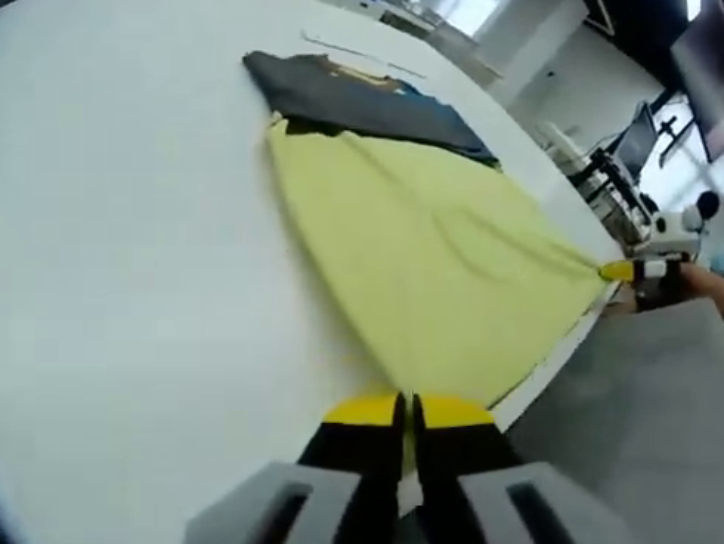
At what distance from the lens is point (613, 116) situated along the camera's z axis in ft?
10.264

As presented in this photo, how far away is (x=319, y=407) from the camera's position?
0.445 ft

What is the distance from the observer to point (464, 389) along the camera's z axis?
16.4cm

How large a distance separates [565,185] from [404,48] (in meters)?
0.602

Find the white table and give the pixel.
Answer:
(111,283)

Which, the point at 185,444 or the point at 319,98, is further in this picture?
the point at 319,98

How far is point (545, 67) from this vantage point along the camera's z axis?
3.786m

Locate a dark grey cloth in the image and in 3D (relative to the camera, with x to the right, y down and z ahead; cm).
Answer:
[361,101], at (-0.6, -19.9, 32.8)

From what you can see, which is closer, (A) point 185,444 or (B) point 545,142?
(A) point 185,444

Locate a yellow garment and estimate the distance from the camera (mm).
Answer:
(421, 262), 208 mm

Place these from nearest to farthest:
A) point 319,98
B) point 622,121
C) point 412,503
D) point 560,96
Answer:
point 412,503, point 319,98, point 622,121, point 560,96

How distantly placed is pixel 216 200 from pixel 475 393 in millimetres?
193

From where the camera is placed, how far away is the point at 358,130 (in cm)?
28.5

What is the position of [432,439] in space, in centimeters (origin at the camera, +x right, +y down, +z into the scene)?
(1.9, 4.9, 8.0)

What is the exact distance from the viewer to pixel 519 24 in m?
2.964

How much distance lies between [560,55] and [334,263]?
5.951 m

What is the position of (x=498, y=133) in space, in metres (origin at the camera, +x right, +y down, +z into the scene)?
(0.298, -0.310, 0.598)

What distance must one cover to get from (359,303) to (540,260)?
0.732ft

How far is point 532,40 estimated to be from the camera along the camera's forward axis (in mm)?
2929

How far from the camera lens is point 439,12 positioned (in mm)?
4303
